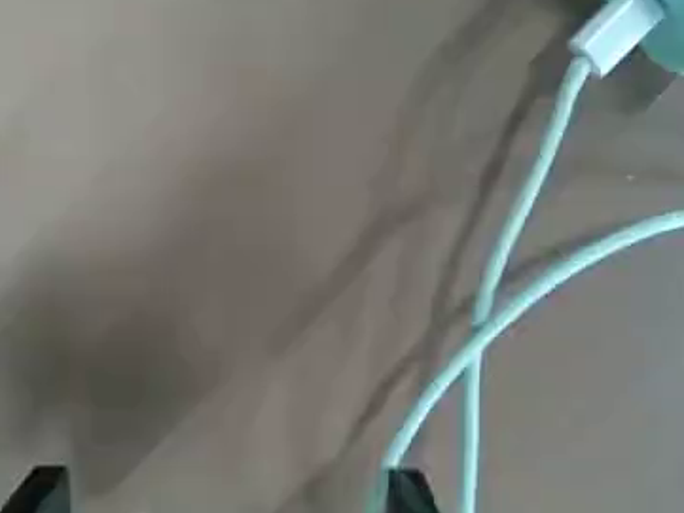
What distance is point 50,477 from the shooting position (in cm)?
13.3

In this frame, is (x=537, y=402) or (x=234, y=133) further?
(x=537, y=402)

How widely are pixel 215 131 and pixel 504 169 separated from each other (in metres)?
0.064

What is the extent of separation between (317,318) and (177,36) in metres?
0.066

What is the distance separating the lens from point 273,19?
0.143 metres

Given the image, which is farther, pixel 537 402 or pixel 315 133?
pixel 537 402

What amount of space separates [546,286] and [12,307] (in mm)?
117

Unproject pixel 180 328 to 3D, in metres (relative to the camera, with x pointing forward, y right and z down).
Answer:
(0.155, -0.035, 0.015)

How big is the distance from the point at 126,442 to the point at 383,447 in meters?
0.060

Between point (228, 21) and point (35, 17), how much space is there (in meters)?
0.036

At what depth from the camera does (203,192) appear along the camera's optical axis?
14.9 centimetres

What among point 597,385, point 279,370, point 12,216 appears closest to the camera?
point 12,216

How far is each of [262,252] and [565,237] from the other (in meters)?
0.070

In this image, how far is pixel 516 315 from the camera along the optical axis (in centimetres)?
17.1

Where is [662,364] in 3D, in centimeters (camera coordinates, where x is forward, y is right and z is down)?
(19.0, 7.9, 2.7)

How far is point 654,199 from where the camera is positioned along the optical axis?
0.579ft

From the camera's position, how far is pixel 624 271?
0.590 ft

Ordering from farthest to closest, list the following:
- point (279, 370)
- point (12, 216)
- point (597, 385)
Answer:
point (597, 385)
point (279, 370)
point (12, 216)

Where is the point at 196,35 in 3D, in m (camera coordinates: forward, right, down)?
(0.140, -0.028, -0.043)

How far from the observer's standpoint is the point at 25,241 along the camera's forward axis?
0.142m

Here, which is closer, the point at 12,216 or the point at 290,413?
the point at 12,216

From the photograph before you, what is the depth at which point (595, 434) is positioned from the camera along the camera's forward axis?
191mm

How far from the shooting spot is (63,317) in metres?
0.148
